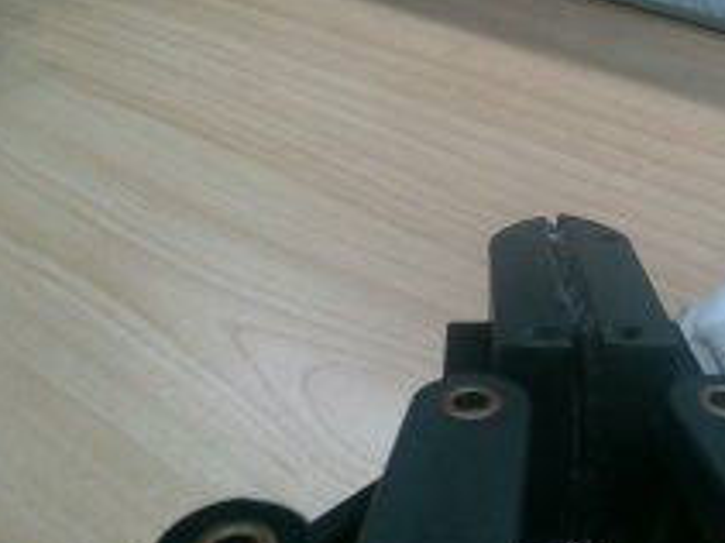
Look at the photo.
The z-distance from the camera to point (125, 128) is 0.295 meters.
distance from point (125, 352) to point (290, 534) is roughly 0.181 meters
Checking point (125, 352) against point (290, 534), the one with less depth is point (290, 534).
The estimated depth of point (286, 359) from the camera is 0.217 meters.
